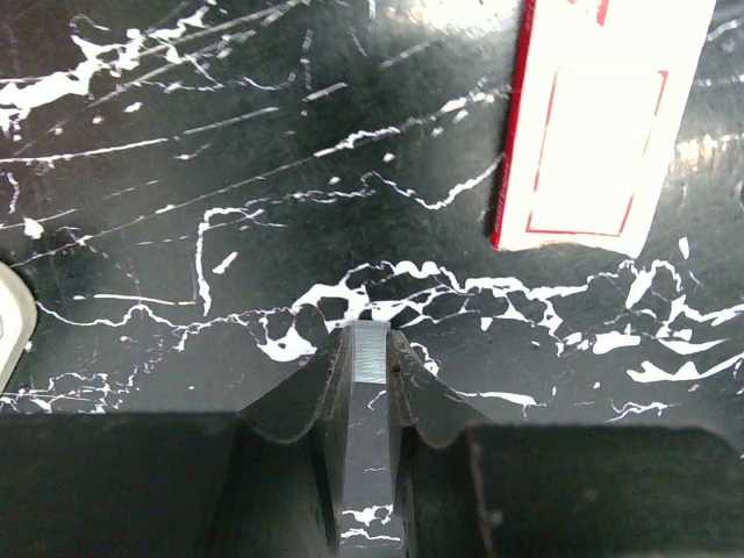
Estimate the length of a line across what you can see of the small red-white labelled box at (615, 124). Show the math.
True span ≈ 4.0 cm
Opposite edges: (511, 111), (676, 133)
Span in the image = √((676 − 511)² + (133 − 111)²) = 166 px
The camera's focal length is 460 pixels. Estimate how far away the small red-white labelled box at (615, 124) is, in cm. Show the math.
Depth = focal length × true span / span in the image = 460 × 4.0 / 166 = 11.1 cm
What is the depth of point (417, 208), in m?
0.14
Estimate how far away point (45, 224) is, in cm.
14.7
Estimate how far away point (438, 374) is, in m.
0.16
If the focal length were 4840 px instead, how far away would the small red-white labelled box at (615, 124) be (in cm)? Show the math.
Depth = focal length × true span / span in the image = 4840 × 4.0 / 166 = 116.6 cm
